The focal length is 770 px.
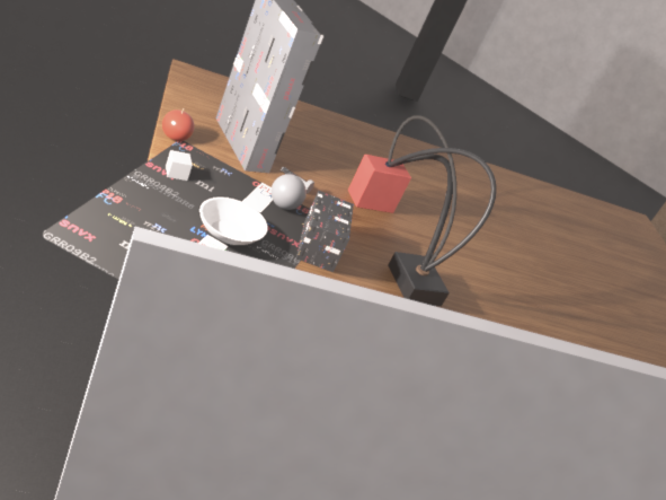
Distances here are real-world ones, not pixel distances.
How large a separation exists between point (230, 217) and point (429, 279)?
1.232 feet

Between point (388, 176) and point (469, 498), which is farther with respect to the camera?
point (388, 176)

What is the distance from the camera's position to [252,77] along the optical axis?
1506mm

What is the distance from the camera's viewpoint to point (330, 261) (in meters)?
1.351

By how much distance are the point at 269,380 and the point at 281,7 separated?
2.788ft

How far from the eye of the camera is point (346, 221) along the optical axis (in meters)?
1.365

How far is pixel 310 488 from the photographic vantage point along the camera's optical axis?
3.028 ft

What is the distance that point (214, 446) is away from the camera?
0.866 meters

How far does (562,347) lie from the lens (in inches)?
32.40

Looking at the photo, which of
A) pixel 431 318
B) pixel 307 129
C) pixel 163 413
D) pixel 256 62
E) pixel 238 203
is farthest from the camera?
pixel 307 129

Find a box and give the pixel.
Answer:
(267, 78)

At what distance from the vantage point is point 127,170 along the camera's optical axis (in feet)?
8.282

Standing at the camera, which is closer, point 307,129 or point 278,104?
point 278,104

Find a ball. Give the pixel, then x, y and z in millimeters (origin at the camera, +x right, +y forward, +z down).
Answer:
(289, 192), at (-81, 1425, -106)

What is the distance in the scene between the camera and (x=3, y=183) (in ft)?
7.335

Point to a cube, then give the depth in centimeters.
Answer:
[178,165], 139.2 centimeters

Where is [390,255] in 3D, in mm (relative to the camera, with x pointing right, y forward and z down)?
(111, 1484, 11)

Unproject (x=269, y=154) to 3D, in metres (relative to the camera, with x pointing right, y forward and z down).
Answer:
(-0.124, 1.522, -0.189)

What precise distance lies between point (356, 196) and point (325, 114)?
377mm

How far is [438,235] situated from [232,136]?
484 mm
